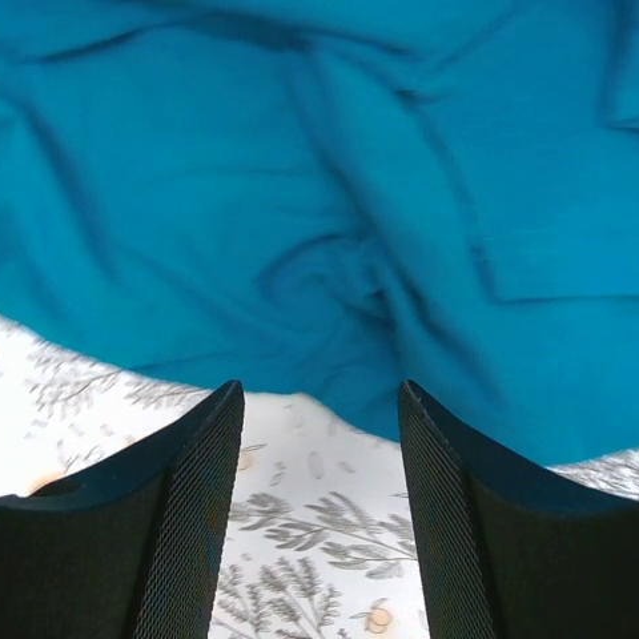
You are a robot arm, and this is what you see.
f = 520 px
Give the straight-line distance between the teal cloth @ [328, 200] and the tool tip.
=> 9.3 centimetres
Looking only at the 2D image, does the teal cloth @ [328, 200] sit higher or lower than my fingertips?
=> higher
